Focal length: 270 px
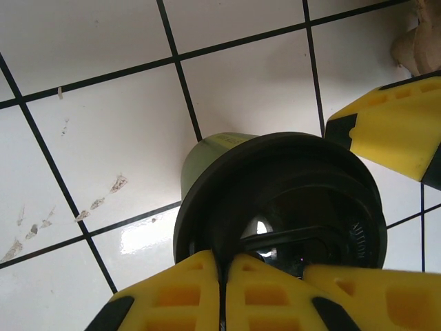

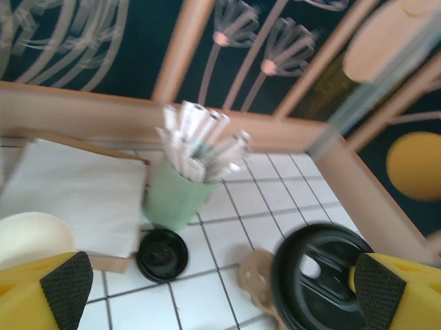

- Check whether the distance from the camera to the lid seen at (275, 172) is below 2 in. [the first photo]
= No
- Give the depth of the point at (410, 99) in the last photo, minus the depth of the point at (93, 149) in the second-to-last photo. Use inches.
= 21.9
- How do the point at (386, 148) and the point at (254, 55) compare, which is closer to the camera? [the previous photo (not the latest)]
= point at (386, 148)
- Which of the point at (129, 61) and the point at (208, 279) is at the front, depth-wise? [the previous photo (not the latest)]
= point at (208, 279)
